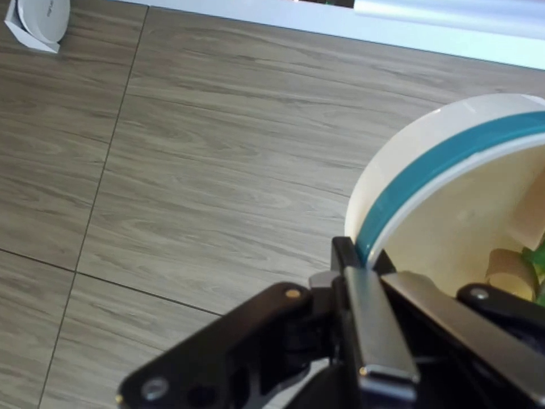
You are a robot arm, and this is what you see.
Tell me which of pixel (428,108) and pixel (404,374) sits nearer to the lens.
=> pixel (404,374)
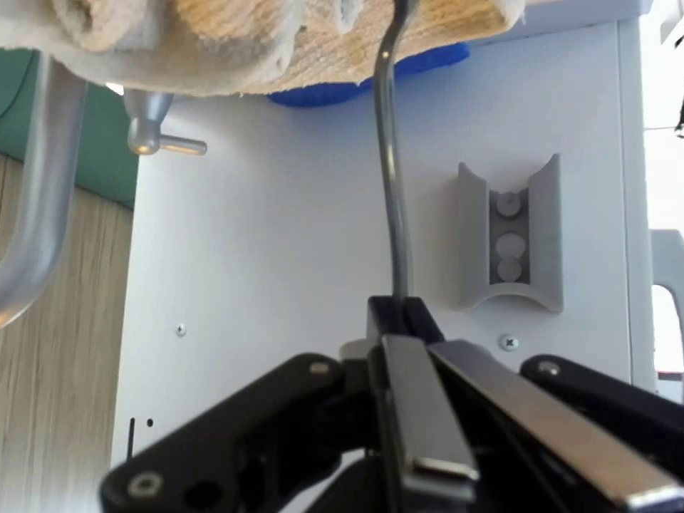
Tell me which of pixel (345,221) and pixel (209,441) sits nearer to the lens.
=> pixel (209,441)
